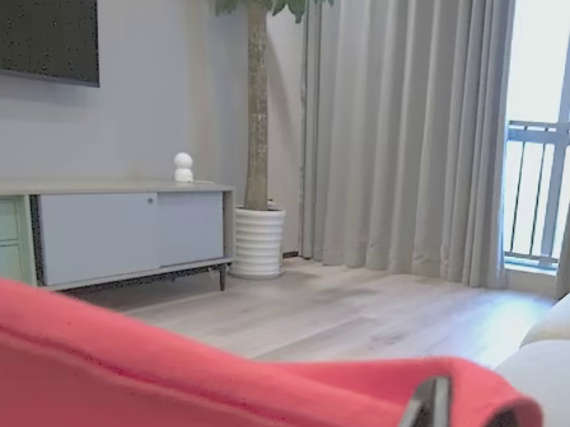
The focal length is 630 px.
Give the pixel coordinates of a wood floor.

347,314

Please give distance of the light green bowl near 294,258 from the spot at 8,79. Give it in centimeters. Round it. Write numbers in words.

Not in the image.

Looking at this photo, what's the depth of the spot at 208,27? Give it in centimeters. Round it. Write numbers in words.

Three hundred forty-seven centimetres.

